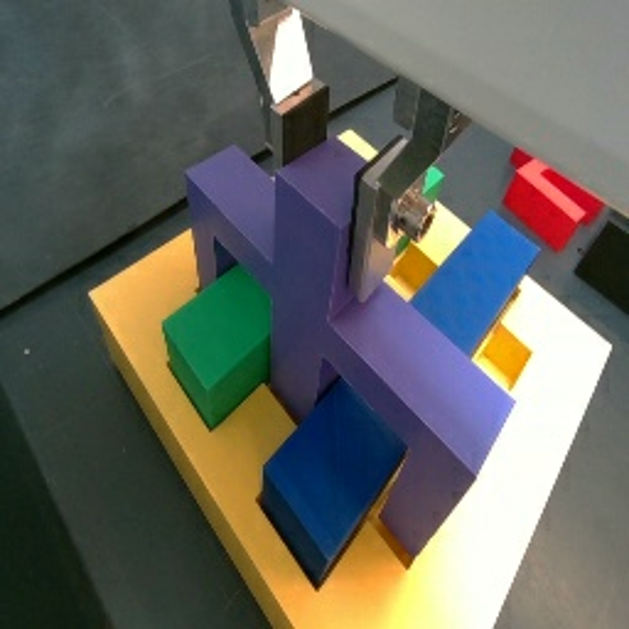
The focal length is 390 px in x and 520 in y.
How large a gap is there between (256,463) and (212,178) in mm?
104

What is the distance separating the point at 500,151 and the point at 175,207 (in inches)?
14.61

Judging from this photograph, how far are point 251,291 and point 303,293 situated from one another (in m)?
0.06

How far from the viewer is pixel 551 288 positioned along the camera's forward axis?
34.7 cm

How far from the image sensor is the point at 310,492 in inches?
5.93

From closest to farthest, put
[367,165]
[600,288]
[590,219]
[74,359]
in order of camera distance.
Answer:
1. [367,165]
2. [74,359]
3. [600,288]
4. [590,219]

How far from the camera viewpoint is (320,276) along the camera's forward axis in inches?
5.35

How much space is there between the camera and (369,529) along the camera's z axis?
17.4cm

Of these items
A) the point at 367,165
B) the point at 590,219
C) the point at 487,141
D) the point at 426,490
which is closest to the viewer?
the point at 367,165

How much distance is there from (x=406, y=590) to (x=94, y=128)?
0.31 m

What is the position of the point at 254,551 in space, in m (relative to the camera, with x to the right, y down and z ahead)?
(-0.022, 0.075, 0.163)

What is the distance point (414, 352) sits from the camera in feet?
0.47

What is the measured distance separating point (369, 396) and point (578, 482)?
0.20 m

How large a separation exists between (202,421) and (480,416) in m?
0.13

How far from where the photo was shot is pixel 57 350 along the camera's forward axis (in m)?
0.26

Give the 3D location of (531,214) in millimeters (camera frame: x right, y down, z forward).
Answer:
(226, -77, 383)

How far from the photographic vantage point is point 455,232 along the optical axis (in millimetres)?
284

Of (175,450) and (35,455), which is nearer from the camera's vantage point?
(175,450)

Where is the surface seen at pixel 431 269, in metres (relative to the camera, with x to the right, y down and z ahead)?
(0.087, -0.025, 0.270)

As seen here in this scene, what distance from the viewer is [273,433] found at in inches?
7.54

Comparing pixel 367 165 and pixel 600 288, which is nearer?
pixel 367 165

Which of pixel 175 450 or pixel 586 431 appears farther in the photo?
pixel 586 431

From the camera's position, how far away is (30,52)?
0.27m
